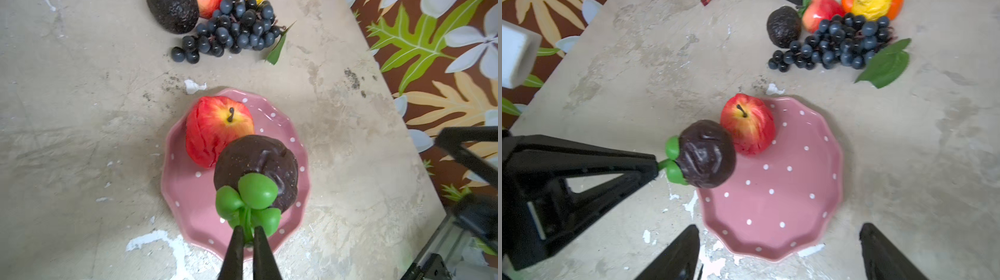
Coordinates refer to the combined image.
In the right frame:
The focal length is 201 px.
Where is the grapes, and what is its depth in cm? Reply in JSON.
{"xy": [836, 40], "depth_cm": 27.9}
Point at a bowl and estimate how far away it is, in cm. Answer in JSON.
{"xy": [787, 206], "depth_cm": 25.2}
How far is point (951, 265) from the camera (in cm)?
20.6
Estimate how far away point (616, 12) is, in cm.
52.4
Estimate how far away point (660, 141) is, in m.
0.340
